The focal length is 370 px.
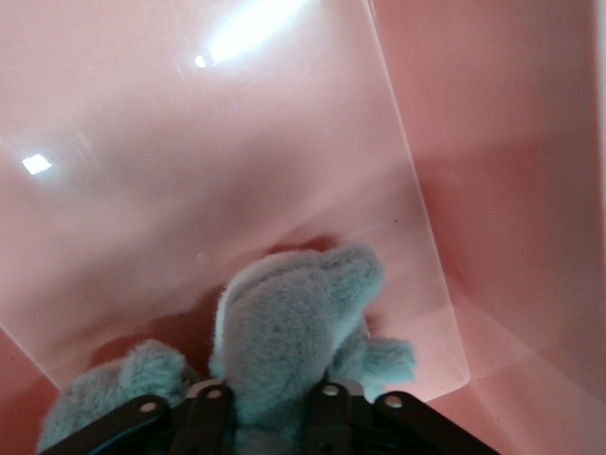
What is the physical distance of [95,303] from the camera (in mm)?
180

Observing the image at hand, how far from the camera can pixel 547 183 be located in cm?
9.4

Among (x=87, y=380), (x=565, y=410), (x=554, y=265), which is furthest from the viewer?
(x=87, y=380)

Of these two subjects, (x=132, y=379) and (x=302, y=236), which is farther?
(x=302, y=236)

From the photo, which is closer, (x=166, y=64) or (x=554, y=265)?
(x=554, y=265)

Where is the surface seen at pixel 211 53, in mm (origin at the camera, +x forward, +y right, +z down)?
(145, -37, -70)

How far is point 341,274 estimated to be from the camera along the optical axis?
0.499ft

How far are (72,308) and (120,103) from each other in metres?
0.10

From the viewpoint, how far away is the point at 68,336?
0.19 metres

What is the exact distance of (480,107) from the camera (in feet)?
0.35

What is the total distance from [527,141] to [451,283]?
0.355 ft

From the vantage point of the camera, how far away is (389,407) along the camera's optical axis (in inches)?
4.20

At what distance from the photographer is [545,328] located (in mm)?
121

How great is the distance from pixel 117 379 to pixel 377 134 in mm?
152

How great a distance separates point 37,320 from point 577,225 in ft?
0.74

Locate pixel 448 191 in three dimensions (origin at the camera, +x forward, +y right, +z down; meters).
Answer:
(0.149, 0.058, -0.015)

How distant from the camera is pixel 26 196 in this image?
158 millimetres

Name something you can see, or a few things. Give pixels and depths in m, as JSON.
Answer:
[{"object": "plush toy", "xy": [294, 332], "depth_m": 0.125}]
